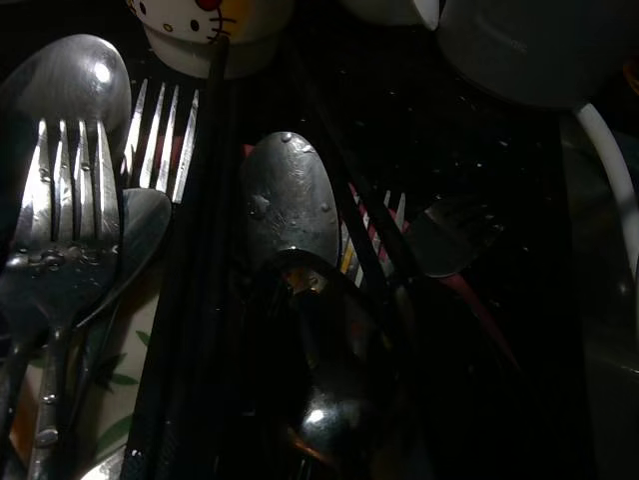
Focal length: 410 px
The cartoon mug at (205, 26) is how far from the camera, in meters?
It's roughly 0.177 meters from the lens.

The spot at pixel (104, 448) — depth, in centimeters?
About 10.1 centimeters.

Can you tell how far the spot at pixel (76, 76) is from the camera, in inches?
5.1 inches or so.

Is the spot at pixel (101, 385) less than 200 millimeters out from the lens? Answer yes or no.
yes

